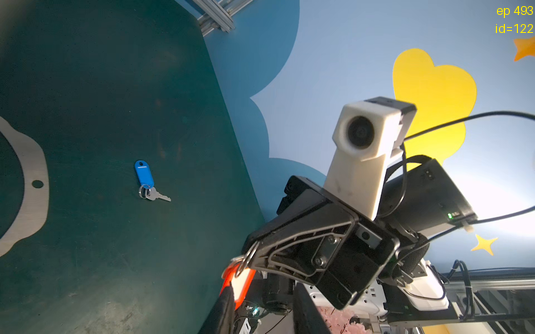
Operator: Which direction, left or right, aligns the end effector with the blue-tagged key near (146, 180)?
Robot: Should be left.
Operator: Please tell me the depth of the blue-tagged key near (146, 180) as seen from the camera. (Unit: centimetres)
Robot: 31.9 centimetres, roughly.
